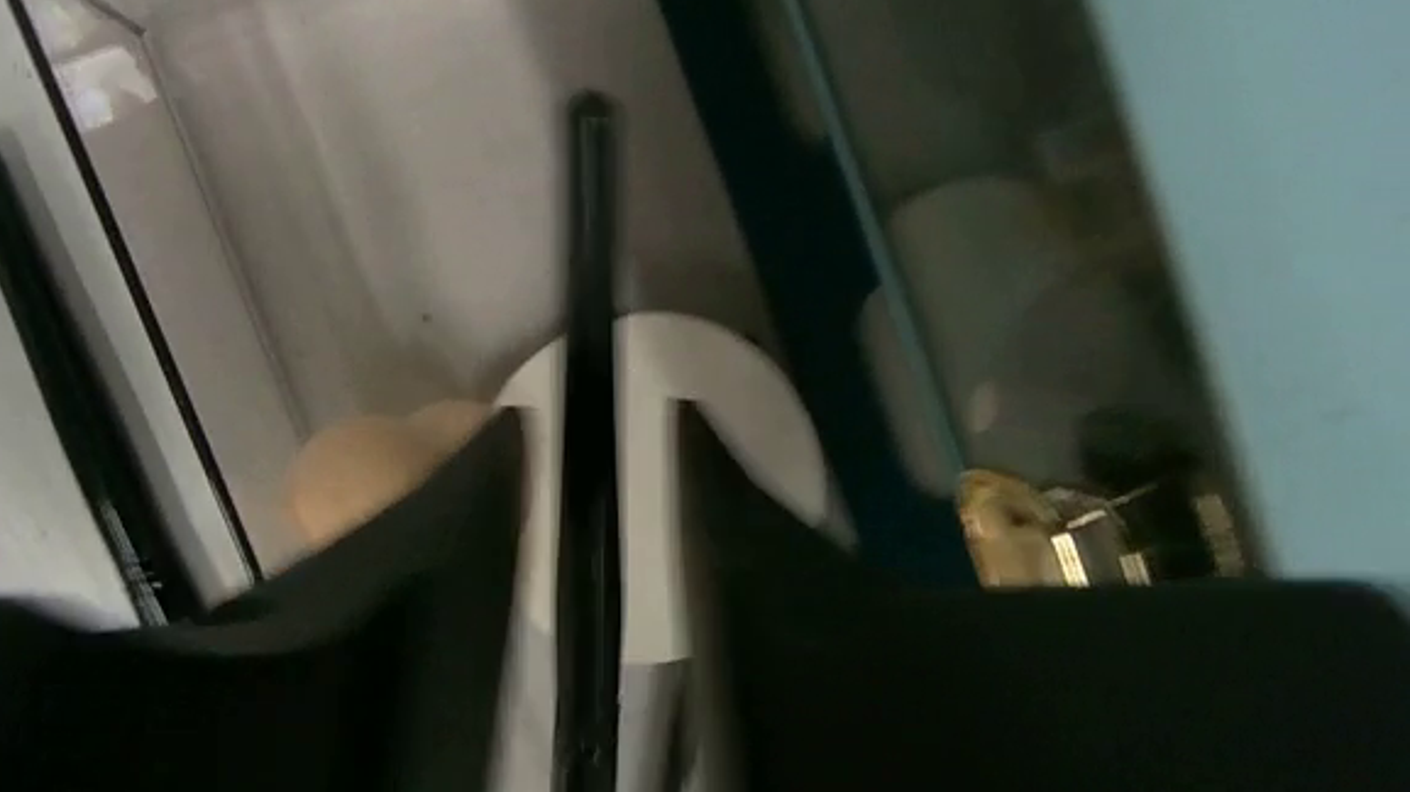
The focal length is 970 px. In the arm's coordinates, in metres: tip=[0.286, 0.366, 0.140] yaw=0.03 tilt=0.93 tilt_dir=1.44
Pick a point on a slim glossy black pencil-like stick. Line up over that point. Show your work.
Slim glossy black pencil-like stick: pixel (86, 426)
Where the gripper would land: (536, 394)
Offset right in the image ≈ -0.107 m
Offset up in the image ≈ -0.007 m
Image right, in the arm's axes = (cos(yaw), sin(yaw)) = (cos(0.03), sin(0.03)) = (1.000, 0.030)
Image up, in the arm's axes = (-sin(yaw), cos(yaw)) = (-0.030, 1.000)
Move = offset right × image right + offset up × image up = -0.107 × (1.000, 0.030) + (-0.007) × (-0.030, 1.000) = (-0.107, -0.010) m
Goal = tip + move = (0.286, 0.366) + (-0.107, -0.010) = (0.179, 0.356) m
Length of the move = √((-0.107)² + (-0.010)²) = 0.107 m
Lined up before the move (within 0.02 m)? 0.107 ≥ 0.02, so no
